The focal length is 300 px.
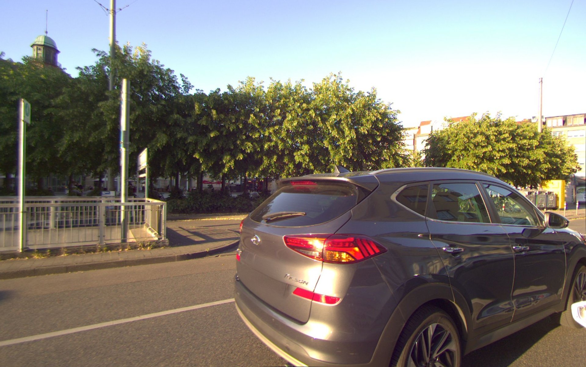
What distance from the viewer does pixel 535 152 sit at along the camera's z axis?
77.7 ft

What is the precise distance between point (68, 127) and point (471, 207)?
17259mm

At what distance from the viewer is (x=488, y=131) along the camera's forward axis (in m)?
22.0

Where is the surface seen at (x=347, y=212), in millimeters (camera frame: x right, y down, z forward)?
(327, 162, 1890)

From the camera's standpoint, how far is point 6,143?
543 inches

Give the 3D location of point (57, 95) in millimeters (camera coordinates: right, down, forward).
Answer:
(-10518, -3812, 13281)

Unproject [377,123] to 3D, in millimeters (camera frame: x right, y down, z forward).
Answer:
(4946, -3621, 18125)

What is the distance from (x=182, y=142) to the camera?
51.9 feet

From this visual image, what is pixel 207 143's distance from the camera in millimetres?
15882

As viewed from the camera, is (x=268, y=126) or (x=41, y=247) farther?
(x=268, y=126)

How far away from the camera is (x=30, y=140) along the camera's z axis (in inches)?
521

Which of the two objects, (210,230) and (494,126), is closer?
(210,230)

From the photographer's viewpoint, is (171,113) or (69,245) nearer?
(69,245)

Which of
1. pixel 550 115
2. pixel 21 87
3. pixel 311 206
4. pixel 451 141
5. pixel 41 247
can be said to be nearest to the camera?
pixel 311 206

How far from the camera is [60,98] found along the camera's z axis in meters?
14.2

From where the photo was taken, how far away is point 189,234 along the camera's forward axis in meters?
9.01

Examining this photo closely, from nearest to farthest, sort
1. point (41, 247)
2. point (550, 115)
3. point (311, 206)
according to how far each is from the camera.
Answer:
point (311, 206) < point (41, 247) < point (550, 115)

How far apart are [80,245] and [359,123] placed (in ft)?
49.1

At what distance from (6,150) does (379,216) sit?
18.0m

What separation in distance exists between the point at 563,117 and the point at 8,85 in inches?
3874

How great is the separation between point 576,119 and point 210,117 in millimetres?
90741

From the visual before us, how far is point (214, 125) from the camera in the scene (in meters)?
16.2

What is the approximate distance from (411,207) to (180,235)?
8.01 m
